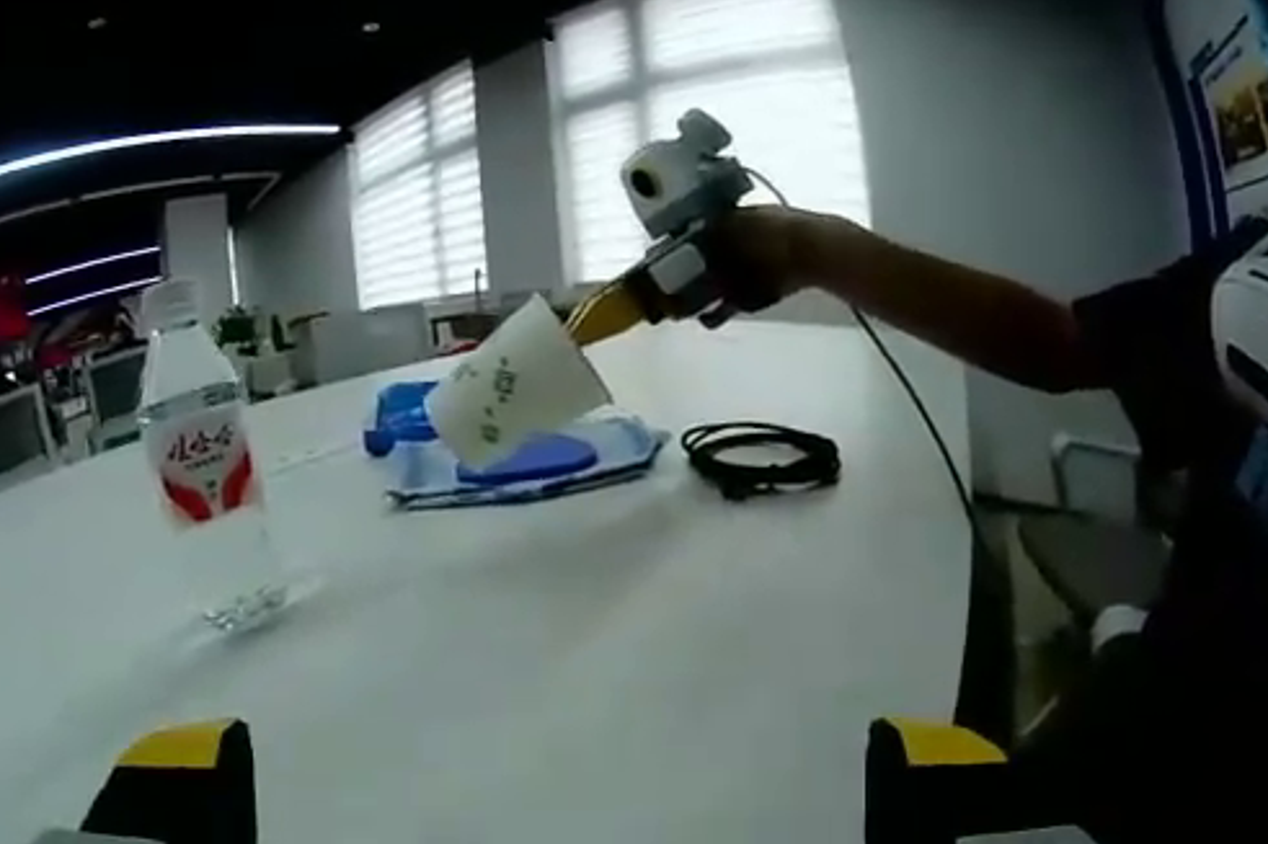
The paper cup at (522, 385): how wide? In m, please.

0.053m.

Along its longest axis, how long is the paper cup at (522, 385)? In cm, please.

8.3cm.

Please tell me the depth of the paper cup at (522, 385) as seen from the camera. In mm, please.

261mm.

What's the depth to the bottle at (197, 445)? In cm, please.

20.2cm.

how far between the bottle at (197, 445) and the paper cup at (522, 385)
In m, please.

0.157m.

